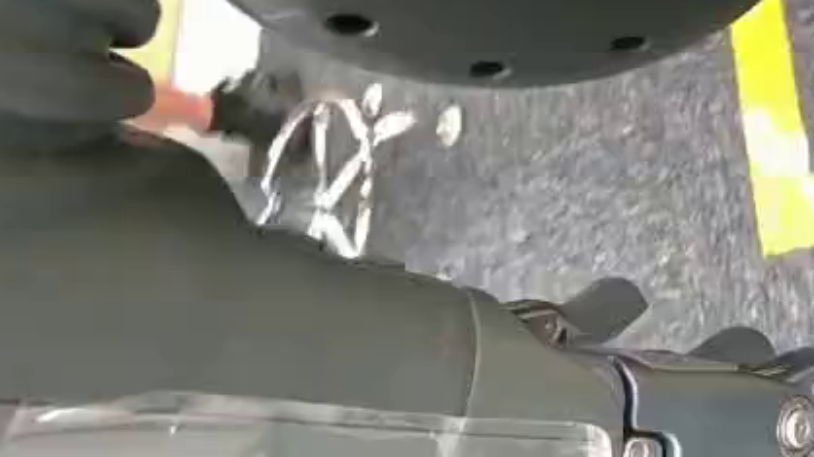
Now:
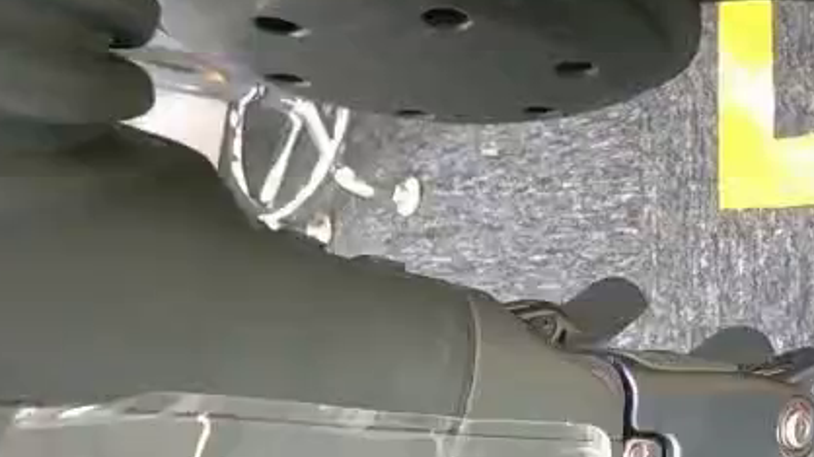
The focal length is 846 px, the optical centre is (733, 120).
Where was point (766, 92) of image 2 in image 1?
[794, 130]
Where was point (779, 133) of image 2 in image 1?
out of view
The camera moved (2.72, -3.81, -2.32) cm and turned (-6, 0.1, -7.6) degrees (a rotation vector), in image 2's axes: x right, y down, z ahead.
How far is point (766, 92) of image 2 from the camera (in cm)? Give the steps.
In image 1: (794, 130)
Lens distortion: small
Corrected for the turn = (794, 130) rotated by (6, -0.1, 7.6) degrees = (797, 49)
Disparity in y = 49 - 92 = -43 px
Pixels from centre = 49 - 120 = -71 px
Depth = (focal length * move down - pixels from centre * move ahead) / disparity = (846 * (-3.81) - (-71) * (-2.32)) / (-43) = (-3223.26 - 164.72) / (-43) = -3387.98 / (-43) = 78.8 cm
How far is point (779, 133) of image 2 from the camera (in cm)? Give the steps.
In image 1: out of view, so can't triangulate
Estimated depth ≈ 76.6 cm
